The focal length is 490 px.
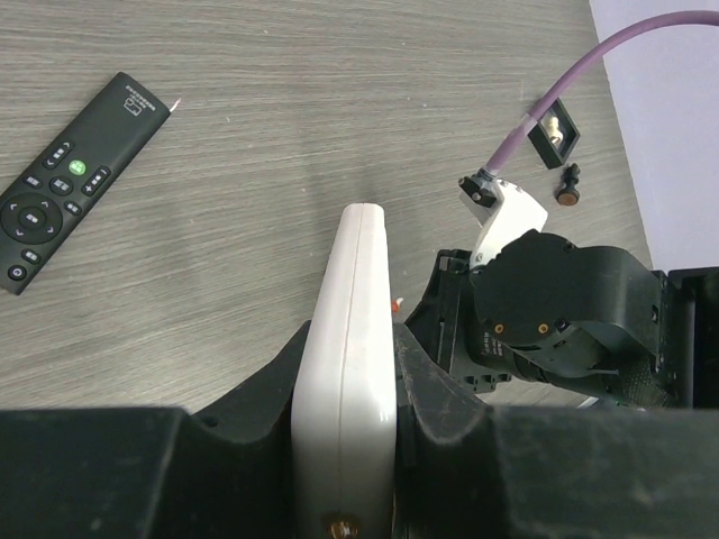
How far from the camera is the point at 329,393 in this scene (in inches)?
2.98

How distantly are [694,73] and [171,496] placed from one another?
852mm

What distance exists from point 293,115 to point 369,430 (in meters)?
0.37

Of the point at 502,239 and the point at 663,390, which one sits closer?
the point at 663,390

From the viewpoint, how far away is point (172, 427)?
0.04 m

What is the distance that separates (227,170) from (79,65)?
0.11 m

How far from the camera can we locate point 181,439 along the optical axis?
1.56 inches

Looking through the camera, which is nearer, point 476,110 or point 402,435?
point 402,435

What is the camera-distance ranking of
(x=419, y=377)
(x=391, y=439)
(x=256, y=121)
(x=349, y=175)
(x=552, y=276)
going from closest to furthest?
(x=391, y=439) < (x=419, y=377) < (x=552, y=276) < (x=256, y=121) < (x=349, y=175)

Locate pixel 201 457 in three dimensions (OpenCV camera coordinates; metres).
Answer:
(-0.014, 0.017, 0.043)

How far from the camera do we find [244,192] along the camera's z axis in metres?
0.37

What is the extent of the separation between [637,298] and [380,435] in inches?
6.91

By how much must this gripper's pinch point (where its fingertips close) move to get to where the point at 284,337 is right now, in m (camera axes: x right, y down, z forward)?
(-0.054, 0.033, 0.222)

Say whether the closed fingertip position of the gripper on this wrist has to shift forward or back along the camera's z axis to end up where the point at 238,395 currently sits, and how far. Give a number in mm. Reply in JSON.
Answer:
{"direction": "back", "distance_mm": 62}

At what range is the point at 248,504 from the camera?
6.0 cm

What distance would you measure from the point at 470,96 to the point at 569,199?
7.43 inches

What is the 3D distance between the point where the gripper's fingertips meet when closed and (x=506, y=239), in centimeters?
21.4

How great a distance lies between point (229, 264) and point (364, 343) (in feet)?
0.92

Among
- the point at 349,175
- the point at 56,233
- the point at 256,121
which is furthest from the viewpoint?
the point at 349,175

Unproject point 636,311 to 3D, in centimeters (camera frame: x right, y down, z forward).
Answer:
(11.6, 1.8, 20.3)

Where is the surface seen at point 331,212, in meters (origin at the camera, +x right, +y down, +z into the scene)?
(-0.023, -0.048, 0.411)

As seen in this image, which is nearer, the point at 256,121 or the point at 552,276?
the point at 552,276

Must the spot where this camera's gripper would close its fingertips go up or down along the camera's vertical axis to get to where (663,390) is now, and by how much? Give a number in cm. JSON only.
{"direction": "down", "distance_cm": 3.8}

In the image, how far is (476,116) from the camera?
54.2 cm

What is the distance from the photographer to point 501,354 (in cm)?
30.2

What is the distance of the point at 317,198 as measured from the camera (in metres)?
0.40

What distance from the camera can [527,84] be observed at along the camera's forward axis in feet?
2.00
